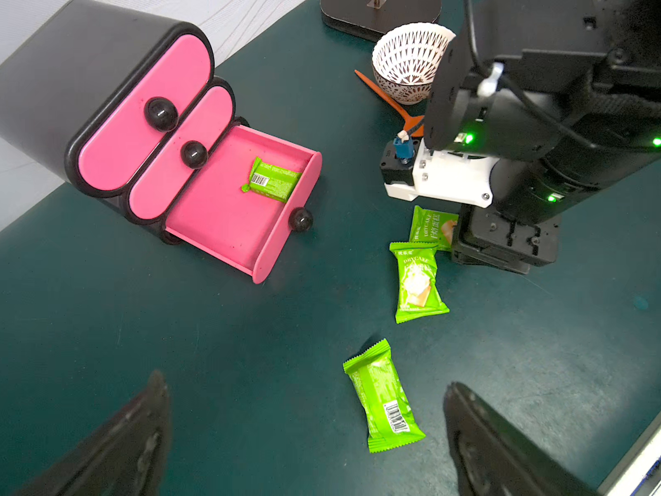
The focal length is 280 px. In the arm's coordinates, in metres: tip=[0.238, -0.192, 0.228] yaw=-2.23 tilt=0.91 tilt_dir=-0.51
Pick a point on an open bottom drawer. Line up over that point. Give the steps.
Open bottom drawer: at (216, 215)
Going straight down, the gripper lands at: (349, 383)
Error right in the picture: about -0.162 m
Error up in the picture: about 0.191 m
Picture right, in the arm's axes = (cos(yaw), sin(yaw)) = (cos(-2.23), sin(-2.23)) = (-0.612, -0.790)
Picture up, in the arm's axes = (-sin(yaw), cos(yaw)) = (0.790, -0.612)
Move = error right * picture right + error up * picture up = -0.162 * (-0.612, -0.790) + 0.191 * (0.790, -0.612) = (0.250, 0.011) m
Target = tip + move = (0.238, -0.192) + (0.250, 0.011) = (0.488, -0.181) m
Distance to move = sqrt(0.250^2 + 0.011^2) = 0.250 m
Lined up already (within 0.02 m)? 0.250 >= 0.02, so no
